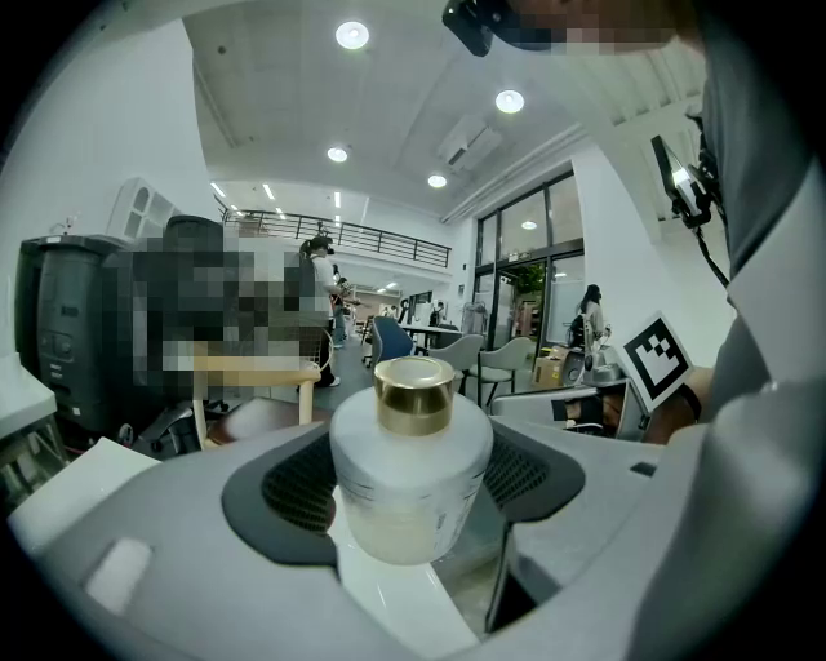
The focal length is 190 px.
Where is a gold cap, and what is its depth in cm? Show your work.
Pixel: (414, 389)
Opposite edges: (377, 396), (452, 396)
Span in the image = 452 − 377 = 75 px
Physical span ≈ 2.5 cm
Depth = focal length × physical span / span in the image = 190 × 2.5 / 75 = 6.3 cm
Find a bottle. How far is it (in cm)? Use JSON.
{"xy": [411, 446], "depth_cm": 6.0}
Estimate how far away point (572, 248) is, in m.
3.107
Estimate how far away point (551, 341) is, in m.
3.642
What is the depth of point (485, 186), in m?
4.369
